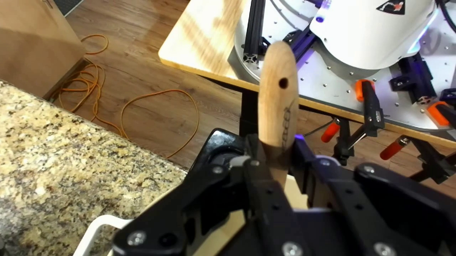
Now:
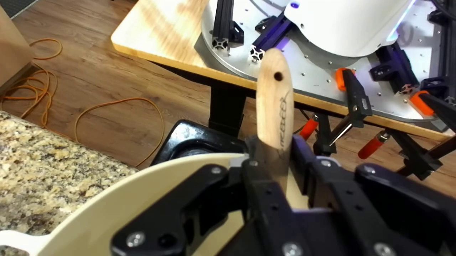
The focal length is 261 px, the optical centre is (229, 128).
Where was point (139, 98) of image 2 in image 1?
[176, 90]
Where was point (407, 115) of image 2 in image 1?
[422, 125]
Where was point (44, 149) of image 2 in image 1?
[110, 147]
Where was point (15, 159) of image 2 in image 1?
[89, 155]
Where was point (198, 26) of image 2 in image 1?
[231, 40]
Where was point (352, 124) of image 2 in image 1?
[366, 134]
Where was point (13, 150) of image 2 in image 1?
[88, 148]
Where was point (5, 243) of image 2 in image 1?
[106, 222]
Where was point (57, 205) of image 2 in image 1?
[121, 192]
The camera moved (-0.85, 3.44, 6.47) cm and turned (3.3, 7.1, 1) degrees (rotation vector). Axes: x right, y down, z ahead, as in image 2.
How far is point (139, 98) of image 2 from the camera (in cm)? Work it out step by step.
In image 1: (176, 90)
Lens distortion: small
With the camera's turn undone = (176, 90) rotated by (-3.3, -7.1, -1) degrees = (141, 105)
Parallax in y = 105 - 98 = 7 px, too small to triangulate
Depth by eye ≈ 143.3 cm
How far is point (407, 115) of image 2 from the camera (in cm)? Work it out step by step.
In image 1: (422, 125)
Lens distortion: small
With the camera's turn undone = (422, 125) rotated by (-3.3, -7.1, -1) degrees = (376, 137)
Parallax in x = 376 - 407 = -31 px
Pixels from centre = 376 - 229 = 147 px
Depth = (focal length * move right - pixels from centre * move ahead) / parallax = (261 * (-0.85) - 147 * 6.47) / (-31) = (-221.85 - 951.09) / (-31) = -1172.94 / (-31) = 37.8 cm
